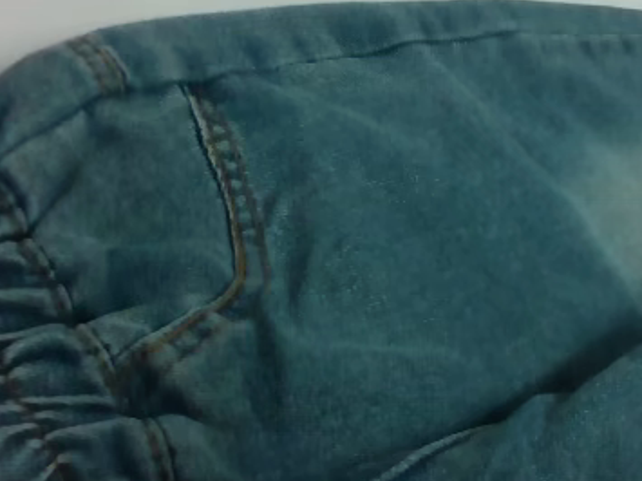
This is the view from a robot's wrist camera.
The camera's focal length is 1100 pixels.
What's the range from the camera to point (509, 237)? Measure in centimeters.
Approx. 35.9 centimeters
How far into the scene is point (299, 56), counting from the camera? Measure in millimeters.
Approx. 352 millimeters
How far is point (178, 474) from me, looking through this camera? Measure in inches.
Approx. 9.1 inches
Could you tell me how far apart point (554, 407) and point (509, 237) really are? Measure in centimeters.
Approx. 7.4 centimeters
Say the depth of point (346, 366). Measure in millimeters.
Approx. 281 millimeters
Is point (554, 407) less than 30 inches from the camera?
Yes
